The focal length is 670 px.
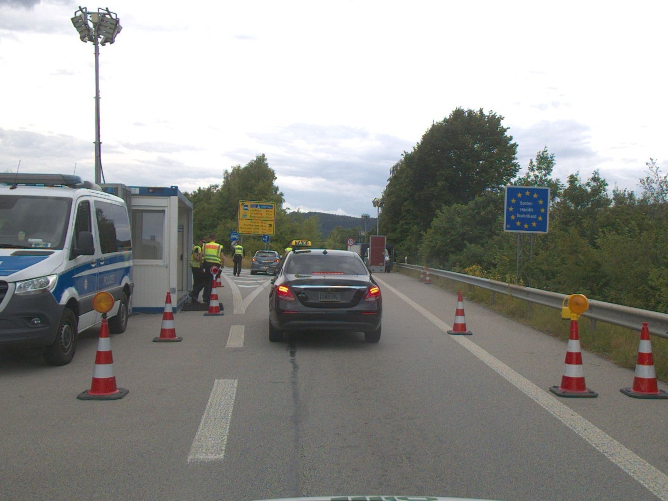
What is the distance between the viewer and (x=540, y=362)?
30.8ft

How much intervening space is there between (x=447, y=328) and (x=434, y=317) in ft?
7.87

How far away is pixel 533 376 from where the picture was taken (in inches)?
318

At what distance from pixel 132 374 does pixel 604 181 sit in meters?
19.3

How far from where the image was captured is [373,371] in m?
8.48

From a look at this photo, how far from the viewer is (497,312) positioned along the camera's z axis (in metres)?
17.4

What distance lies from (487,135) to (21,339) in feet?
158

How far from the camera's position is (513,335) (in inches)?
490

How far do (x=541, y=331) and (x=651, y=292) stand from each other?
311 cm

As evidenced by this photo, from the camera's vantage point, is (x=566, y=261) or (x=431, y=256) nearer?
(x=566, y=261)

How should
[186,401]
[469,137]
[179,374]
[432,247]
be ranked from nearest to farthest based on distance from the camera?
[186,401] → [179,374] → [432,247] → [469,137]

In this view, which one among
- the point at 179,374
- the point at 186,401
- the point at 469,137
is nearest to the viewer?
the point at 186,401

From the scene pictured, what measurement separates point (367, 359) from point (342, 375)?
4.66 feet

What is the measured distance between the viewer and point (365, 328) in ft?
33.1

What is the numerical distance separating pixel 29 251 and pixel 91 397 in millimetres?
2626

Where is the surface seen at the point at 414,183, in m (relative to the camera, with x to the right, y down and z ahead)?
(6.31, -5.02, 52.48)

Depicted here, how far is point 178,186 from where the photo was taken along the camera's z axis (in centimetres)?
1549

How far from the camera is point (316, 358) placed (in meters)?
9.67

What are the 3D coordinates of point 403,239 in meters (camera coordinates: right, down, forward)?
(6.99, -1.09, 67.47)

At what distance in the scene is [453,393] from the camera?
7.21m

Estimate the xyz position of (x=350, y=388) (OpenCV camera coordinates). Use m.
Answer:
(0.19, 1.45, 7.47)

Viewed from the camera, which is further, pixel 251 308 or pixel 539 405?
pixel 251 308

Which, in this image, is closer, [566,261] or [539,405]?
[539,405]
